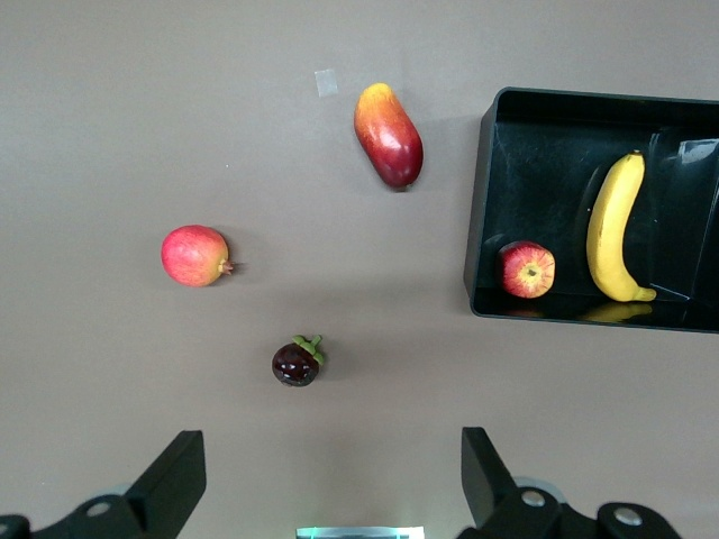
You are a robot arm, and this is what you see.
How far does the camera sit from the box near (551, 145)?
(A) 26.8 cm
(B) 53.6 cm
B
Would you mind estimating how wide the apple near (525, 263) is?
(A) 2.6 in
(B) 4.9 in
A
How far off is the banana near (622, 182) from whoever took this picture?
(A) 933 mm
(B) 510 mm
B
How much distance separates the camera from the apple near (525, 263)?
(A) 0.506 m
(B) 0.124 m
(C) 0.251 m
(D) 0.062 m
A
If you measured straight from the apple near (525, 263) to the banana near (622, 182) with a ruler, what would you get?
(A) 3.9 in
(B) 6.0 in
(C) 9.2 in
B
